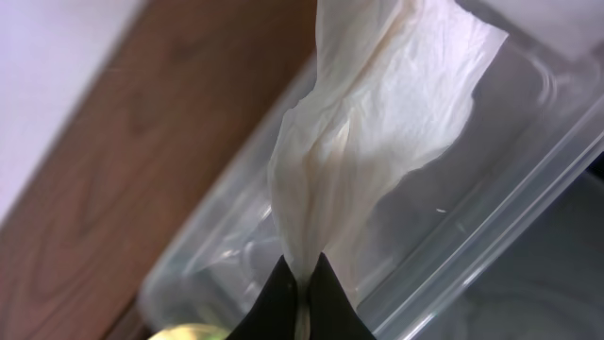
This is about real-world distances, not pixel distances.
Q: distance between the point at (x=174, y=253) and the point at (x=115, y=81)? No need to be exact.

Roughly 20 cm

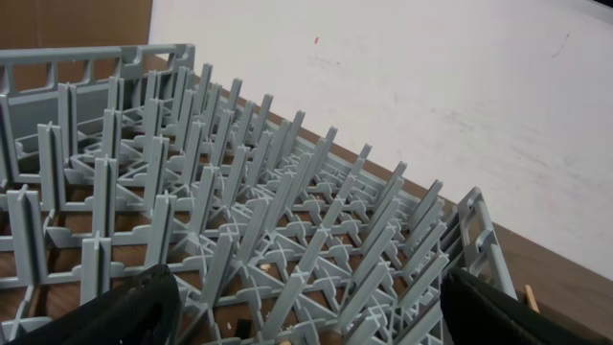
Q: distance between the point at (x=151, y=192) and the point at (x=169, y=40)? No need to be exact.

Roughly 49 cm

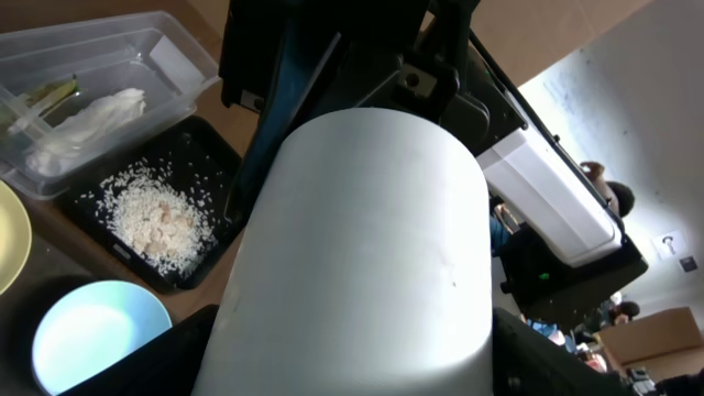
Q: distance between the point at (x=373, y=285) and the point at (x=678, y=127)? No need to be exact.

Roughly 387 cm

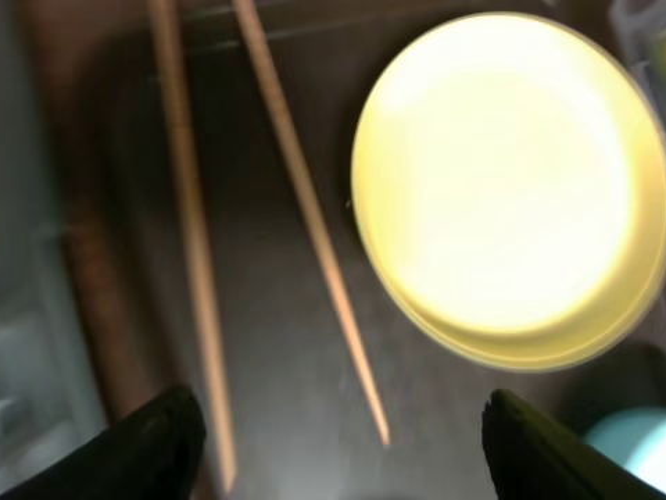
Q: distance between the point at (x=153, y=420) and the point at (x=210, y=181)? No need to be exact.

Roughly 16 cm

